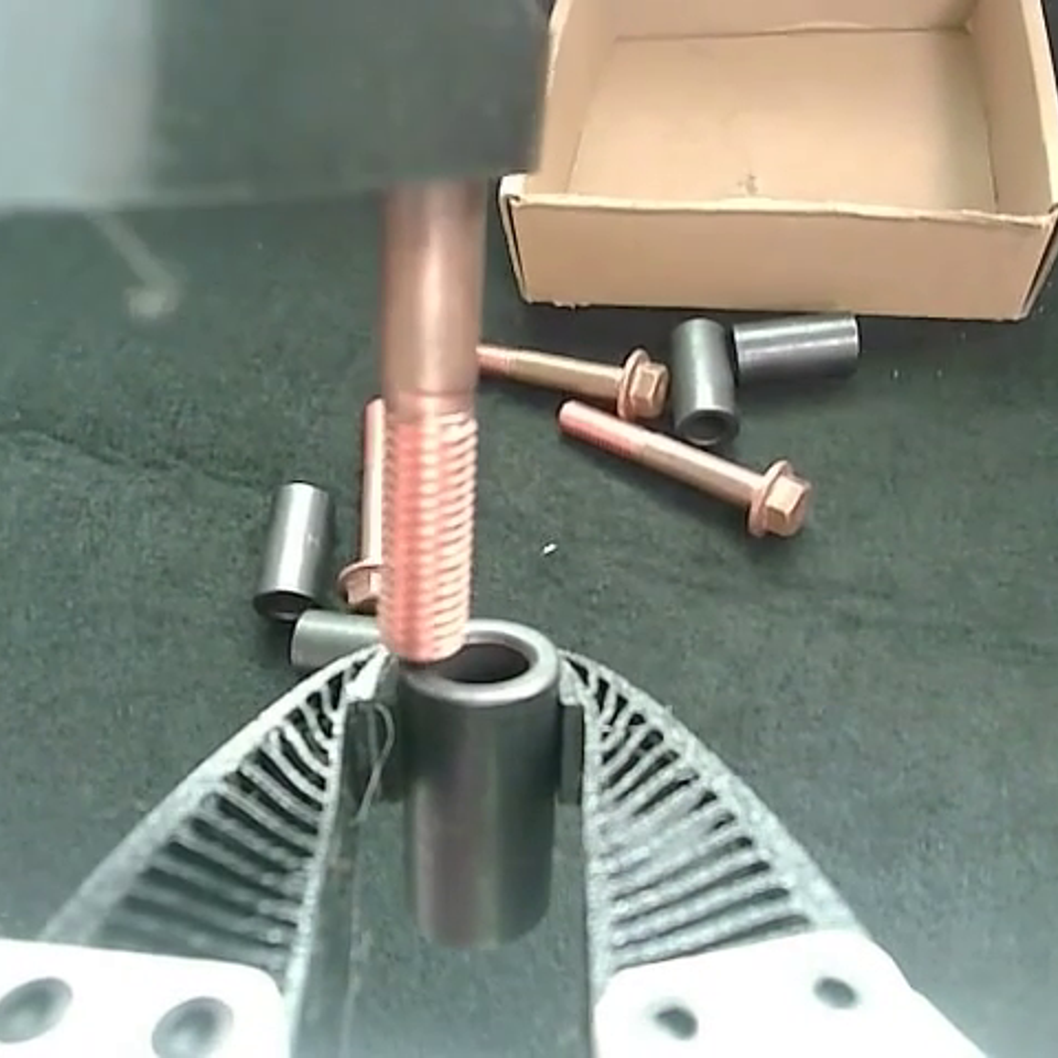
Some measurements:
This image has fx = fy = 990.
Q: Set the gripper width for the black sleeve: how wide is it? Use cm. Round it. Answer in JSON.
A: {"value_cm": 2}
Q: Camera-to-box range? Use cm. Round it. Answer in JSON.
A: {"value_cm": 28}
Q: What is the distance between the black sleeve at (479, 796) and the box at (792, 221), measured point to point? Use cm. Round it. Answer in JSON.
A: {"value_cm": 21}
